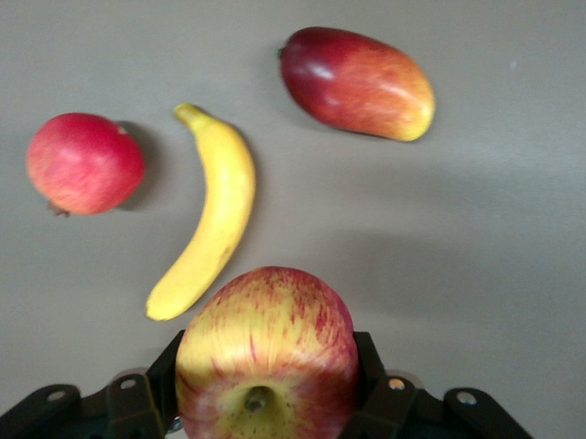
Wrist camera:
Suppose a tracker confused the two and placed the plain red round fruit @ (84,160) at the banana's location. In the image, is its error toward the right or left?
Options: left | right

right

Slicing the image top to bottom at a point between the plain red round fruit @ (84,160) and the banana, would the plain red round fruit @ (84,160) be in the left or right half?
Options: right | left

left

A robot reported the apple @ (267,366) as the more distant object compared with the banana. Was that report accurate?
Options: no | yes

no

